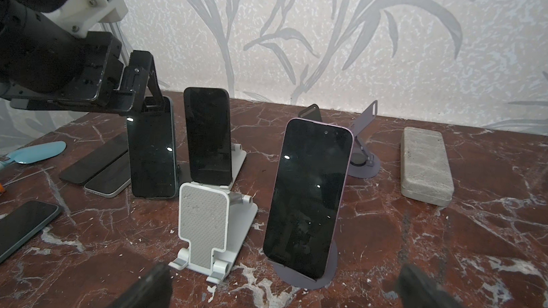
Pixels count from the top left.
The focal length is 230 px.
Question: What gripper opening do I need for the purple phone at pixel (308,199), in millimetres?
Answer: 69

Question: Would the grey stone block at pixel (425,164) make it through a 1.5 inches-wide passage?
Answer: No.

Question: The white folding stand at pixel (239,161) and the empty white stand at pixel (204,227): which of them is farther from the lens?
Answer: white folding stand

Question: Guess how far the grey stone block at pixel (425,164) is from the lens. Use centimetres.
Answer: 36.9

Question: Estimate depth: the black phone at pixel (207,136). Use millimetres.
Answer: 356

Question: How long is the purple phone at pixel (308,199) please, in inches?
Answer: 5.7

